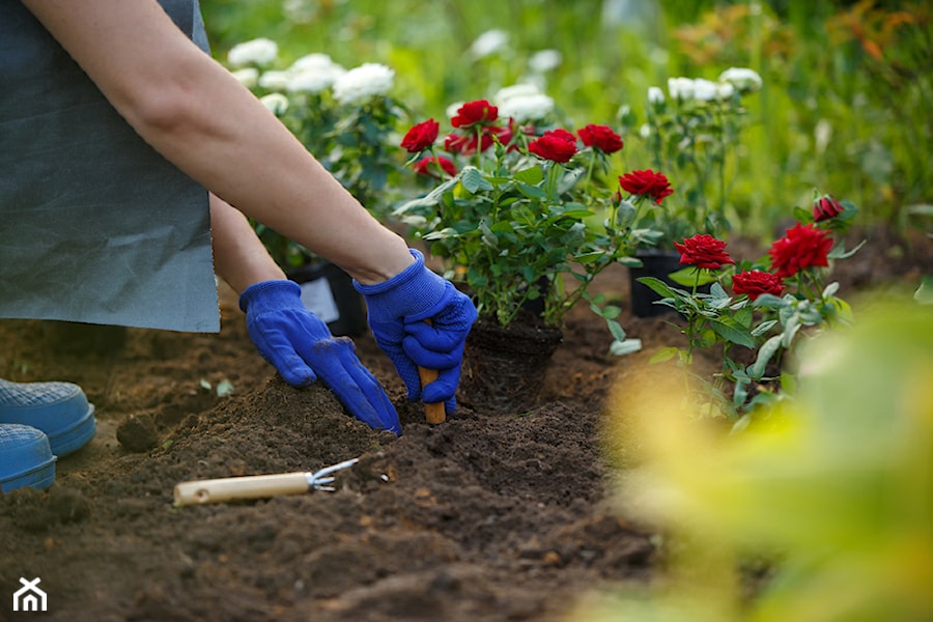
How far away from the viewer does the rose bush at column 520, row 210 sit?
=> approximately 166 centimeters
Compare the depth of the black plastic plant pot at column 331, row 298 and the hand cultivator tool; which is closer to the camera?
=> the hand cultivator tool
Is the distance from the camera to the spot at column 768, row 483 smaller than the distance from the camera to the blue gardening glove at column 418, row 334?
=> yes
